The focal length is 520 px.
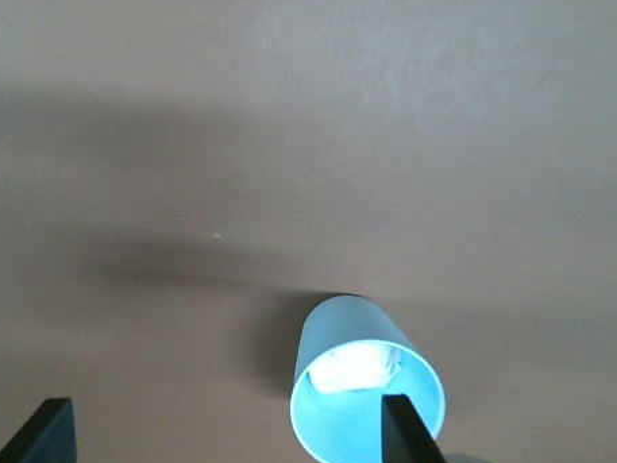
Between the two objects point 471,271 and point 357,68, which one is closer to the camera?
point 357,68

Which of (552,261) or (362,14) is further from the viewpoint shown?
(552,261)

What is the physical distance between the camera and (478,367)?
354 mm

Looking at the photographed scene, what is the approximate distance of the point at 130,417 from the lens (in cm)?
35.0

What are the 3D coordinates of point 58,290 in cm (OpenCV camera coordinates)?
(-16.0, 3.8, 32.2)

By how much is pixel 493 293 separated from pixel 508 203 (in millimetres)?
58

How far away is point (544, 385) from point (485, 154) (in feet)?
0.531

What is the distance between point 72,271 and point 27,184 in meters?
0.061

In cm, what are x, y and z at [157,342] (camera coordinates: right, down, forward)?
(-9.9, 7.2, 33.6)

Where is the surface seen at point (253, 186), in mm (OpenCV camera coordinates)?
(-33, -27, 311)

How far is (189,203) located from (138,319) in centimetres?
8.5

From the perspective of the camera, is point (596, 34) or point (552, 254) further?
point (552, 254)

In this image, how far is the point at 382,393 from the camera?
326 millimetres

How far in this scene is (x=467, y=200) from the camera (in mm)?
321

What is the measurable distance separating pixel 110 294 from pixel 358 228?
16.2cm

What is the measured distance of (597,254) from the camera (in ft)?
1.102

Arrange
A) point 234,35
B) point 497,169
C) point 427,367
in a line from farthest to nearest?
point 497,169 → point 234,35 → point 427,367

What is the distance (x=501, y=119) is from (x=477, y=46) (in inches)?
1.74

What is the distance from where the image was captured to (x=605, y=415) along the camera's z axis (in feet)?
1.210

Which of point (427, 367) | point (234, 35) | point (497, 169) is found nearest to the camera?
point (427, 367)

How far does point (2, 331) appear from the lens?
0.328 meters

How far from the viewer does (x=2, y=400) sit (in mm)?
342

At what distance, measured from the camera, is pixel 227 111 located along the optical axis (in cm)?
29.8
